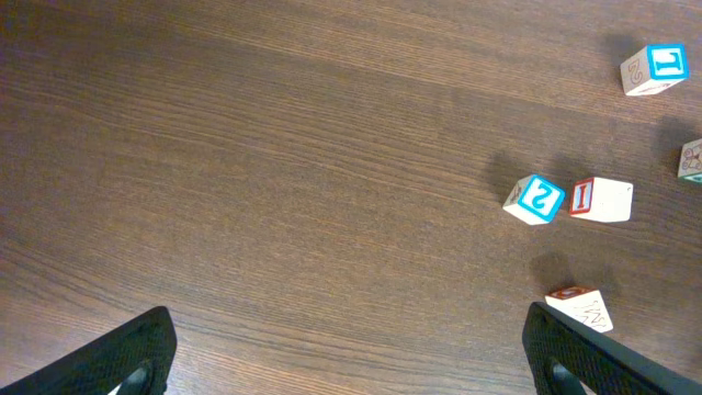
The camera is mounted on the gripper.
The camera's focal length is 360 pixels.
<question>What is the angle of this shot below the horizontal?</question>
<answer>Approximately 82°.</answer>
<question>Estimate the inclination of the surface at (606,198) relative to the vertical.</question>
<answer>Approximately 88°.</answer>
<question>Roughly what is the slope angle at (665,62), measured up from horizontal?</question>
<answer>Approximately 3°.</answer>
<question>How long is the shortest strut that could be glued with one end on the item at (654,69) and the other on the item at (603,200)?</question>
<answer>Approximately 8.9 cm.</answer>
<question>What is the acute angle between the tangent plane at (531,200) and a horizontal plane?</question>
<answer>Approximately 3°.</answer>
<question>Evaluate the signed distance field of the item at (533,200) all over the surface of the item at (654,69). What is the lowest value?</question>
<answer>Approximately 12.0 cm.</answer>
